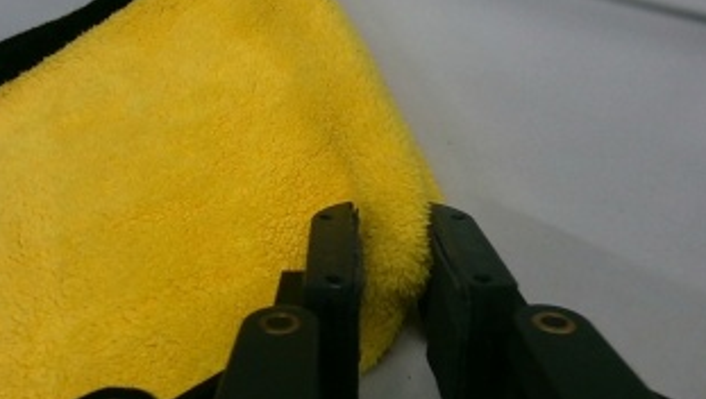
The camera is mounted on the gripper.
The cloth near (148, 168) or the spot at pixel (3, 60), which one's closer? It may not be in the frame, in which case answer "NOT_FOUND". The cloth near (148, 168)
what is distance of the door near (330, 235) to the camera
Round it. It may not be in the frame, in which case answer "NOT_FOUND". NOT_FOUND
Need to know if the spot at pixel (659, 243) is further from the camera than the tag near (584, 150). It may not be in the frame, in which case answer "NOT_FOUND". NOT_FOUND
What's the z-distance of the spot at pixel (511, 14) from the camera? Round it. Approximately 0.15 metres
